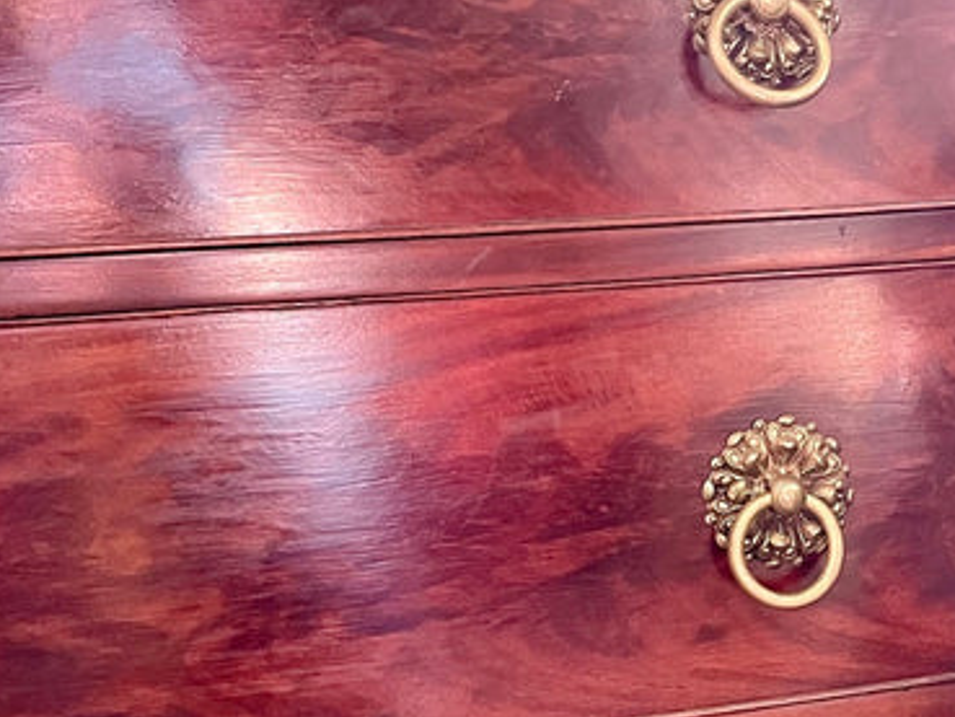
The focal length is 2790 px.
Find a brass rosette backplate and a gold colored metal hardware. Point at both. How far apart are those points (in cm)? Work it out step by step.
Brass rosette backplate: pixel (764, 9), depth: about 109.8 cm
Gold colored metal hardware: pixel (780, 508), depth: about 114.4 cm
Gap across the image: about 19.6 cm
Depth gap = 114.4 - 109.8 = 4.6 cm
Straight-line distance = sqrt(gap across the image^2 + depth gap^2) = sqrt(19.6^2 + 4.6^2) = 20.1 cm
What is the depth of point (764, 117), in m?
1.127
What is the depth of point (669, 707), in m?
1.163
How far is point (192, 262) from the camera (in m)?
1.067
